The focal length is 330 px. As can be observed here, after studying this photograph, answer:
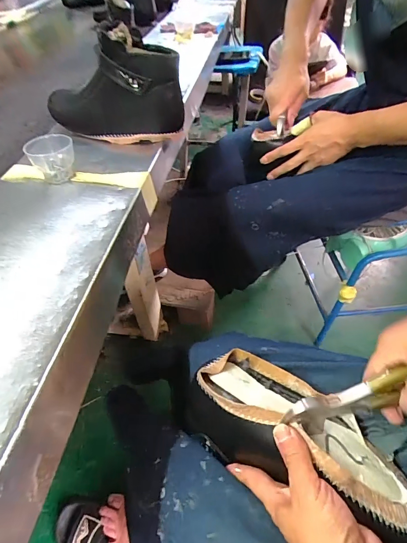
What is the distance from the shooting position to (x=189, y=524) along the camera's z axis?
0.33 m

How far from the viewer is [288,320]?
1103 millimetres

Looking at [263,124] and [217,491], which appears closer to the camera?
[217,491]

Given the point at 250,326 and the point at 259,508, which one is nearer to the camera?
the point at 259,508

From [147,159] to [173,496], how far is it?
1.590 ft

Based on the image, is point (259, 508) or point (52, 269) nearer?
point (259, 508)

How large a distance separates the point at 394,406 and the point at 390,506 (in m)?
0.09

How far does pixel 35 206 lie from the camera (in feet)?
1.48

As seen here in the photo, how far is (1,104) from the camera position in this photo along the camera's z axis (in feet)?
2.51

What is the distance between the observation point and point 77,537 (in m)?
0.69

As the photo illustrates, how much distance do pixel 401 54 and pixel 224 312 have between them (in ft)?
2.59

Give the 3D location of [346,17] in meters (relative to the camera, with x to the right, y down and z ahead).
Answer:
(0.645, -1.147, 1.495)

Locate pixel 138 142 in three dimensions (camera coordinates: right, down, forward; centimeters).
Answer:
(-10.9, -21.7, 55.6)

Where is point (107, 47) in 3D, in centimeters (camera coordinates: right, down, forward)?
(-13.8, -32.3, 47.7)

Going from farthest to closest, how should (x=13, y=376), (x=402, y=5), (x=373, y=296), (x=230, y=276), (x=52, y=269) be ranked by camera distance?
(x=373, y=296), (x=230, y=276), (x=402, y=5), (x=52, y=269), (x=13, y=376)

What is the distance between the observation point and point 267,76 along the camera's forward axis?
4.175 ft

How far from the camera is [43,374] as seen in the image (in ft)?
0.95

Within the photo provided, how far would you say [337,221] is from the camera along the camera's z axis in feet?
2.19

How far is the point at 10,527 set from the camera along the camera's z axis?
0.773 feet

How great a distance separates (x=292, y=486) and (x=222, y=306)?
0.83 m

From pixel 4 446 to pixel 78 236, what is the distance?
23.3 cm

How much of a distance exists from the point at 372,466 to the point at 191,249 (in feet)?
2.12

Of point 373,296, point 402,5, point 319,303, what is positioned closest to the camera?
point 402,5
